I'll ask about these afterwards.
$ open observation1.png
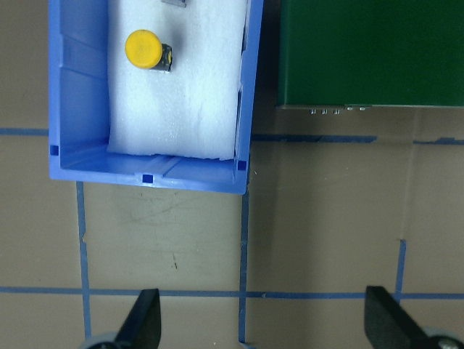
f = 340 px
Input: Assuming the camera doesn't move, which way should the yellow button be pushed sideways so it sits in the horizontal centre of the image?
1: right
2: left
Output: 1
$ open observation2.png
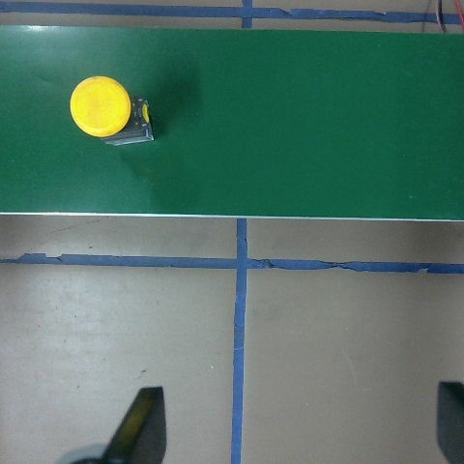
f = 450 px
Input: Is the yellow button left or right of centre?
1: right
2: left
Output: 2
